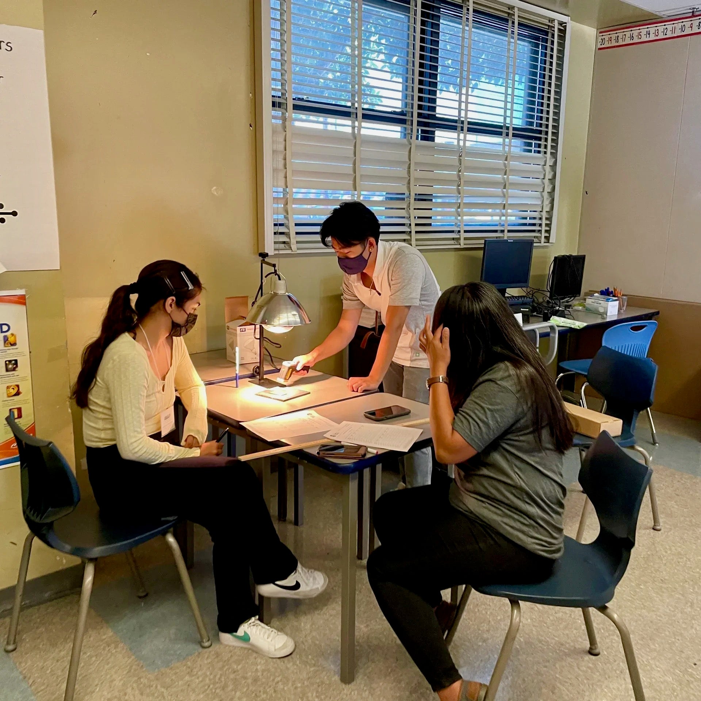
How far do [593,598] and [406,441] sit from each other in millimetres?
641

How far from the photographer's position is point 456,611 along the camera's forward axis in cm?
190

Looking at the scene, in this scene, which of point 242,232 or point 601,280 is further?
point 601,280

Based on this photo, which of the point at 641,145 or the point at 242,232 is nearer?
the point at 242,232

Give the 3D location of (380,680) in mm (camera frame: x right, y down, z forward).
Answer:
(89, 983, 1863)

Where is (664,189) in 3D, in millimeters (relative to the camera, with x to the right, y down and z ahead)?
(2216, -1135, 4406)

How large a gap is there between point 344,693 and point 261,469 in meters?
0.75

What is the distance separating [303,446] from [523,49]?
11.7 ft

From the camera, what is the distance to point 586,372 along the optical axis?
145 inches

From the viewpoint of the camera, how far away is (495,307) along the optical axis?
1.65 meters

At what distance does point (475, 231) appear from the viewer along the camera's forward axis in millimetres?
4109

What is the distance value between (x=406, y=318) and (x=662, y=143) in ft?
9.59

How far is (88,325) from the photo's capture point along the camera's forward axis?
2.64 metres

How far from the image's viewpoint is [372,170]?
3473 mm

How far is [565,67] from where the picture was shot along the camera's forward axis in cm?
441

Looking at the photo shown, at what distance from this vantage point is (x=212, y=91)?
2.83m

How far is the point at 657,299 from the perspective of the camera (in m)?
4.54

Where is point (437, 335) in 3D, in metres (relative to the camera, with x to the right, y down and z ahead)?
(0.24, -0.04, 1.72)

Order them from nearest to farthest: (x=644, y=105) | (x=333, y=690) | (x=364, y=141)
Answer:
(x=333, y=690) → (x=364, y=141) → (x=644, y=105)

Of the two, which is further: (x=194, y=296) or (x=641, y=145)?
(x=641, y=145)

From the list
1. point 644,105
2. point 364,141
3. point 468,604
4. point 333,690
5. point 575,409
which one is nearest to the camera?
point 333,690

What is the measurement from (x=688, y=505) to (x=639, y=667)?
1382 millimetres

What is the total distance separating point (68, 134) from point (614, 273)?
12.8ft
